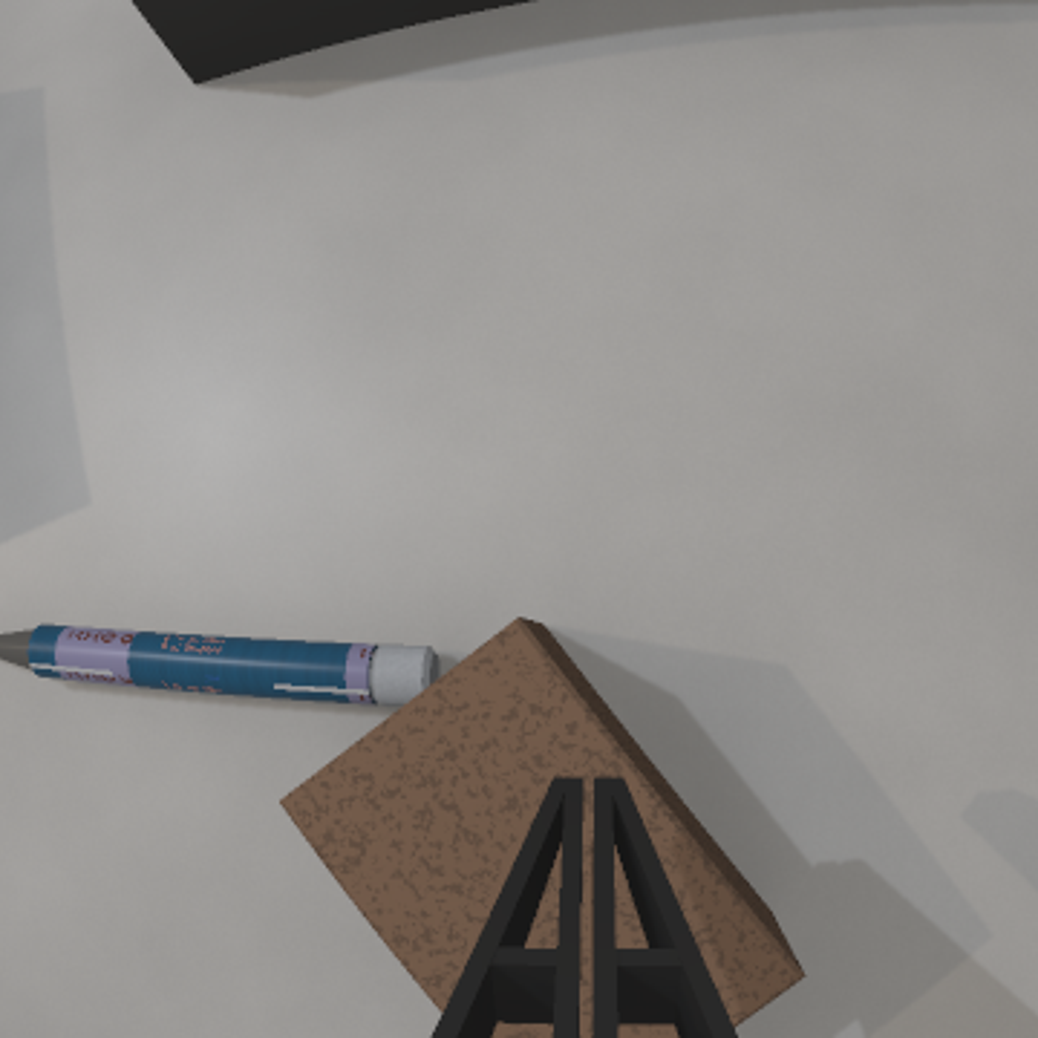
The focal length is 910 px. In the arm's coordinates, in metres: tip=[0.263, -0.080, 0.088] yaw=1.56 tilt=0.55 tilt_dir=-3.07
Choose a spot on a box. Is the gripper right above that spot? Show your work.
Box: pixel (474, 803)
Spot straight below the gripper: (596, 771)
Error right in the picture ≈ -0.016 m
Error up in the picture ≈ -0.004 m
Picture right, in the arm's axes = (cos(yaw), sin(yaw)) = (cos(1.56), sin(1.56)) = (0.011, 1.000)
Picture up, in the arm's axes = (-sin(yaw), cos(yaw)) = (-1.000, 0.011)
Move = error right · picture right + error up · picture up = -0.016 · (0.011, 1.000) + (-0.004) · (-1.000, 0.011) = (0.004, -0.016) m
New position = tip + move = (0.263, -0.080) + (0.004, -0.016) = (0.267, -0.096) m
Length of the move = √(0.004² + (-0.016)²) = 0.016 m
Lined up (within 0.02 m)? 0.016 < 0.02, so yes
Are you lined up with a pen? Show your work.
Pen: pixel (220, 664)
Spot straight below the gripper: (596, 771)
Error right in the picture ≈ -0.062 m
Error up in the picture ≈ 0.011 m
Picture right, in the arm's axes = (cos(yaw), sin(yaw)) = (cos(1.56), sin(1.56)) = (0.011, 1.000)
Picture up, in the arm's axes = (-sin(yaw), cos(yaw)) = (-1.000, 0.011)
Move = error right · picture right + error up · picture up = -0.062 · (0.011, 1.000) + 0.011 · (-1.000, 0.011) = (-0.012, -0.062) m
New position = tip + move = (0.263, -0.080) + (-0.012, -0.062) = (0.251, -0.142) m
Length of the move = √((-0.012)² + (-0.062)²) = 0.063 m
Lined up (within 0.02 m)? 0.063 ≥ 0.02, so no
